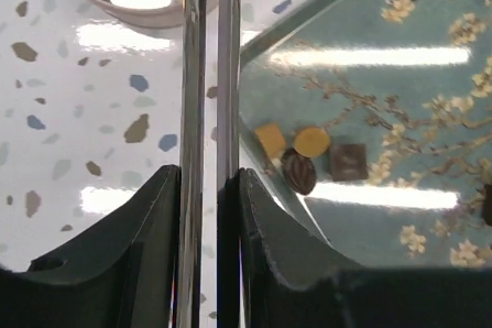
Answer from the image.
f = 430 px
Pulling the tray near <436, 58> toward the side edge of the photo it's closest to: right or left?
right

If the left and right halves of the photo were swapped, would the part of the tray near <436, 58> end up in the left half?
yes

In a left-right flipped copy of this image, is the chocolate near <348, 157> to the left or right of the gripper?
left

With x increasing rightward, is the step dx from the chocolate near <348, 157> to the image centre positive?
no

